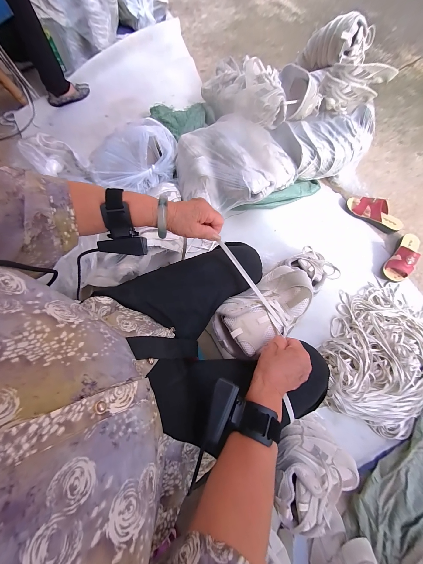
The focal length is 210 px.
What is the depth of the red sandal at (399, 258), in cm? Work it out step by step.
Opposite edges: (417, 237), (389, 281)
Physical span: about 20.0 cm
Span in pixels = sqrt((417 - 389)^2 + (281 - 237)^2) = 52 px
Depth = focal length * physical span / span in pixels = 210 * 20.0 / 52 = 80.8 cm
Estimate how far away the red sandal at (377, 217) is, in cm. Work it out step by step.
Opposite edges: (348, 198), (403, 227)
Physical span: about 25.6 cm
Span in pixels = sqrt((403 - 348)^2 + (227 - 198)^2) = 62 px
Depth = focal length * physical span / span in pixels = 210 * 25.6 / 62 = 86.7 cm
